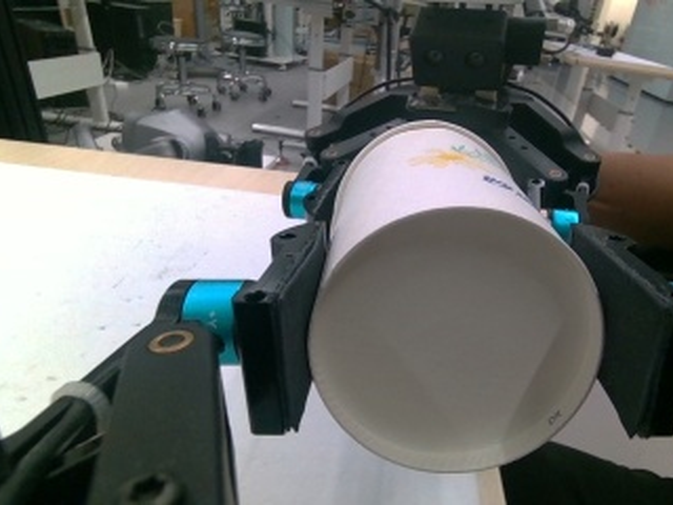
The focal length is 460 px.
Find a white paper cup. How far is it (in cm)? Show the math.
Location: (457, 325)
Opposite edges: (322, 398), (546, 223)
Size in the image = sqrt((546 - 322)^2 + (398 - 223)^2) = 284 px
Physical size ≈ 5.1 cm
Distance from the camera = focal length * physical size / size in the image = 460 * 5.1 / 284 = 8.3 cm
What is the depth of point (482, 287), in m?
0.081
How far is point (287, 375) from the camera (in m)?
0.076
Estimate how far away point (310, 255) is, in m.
0.090
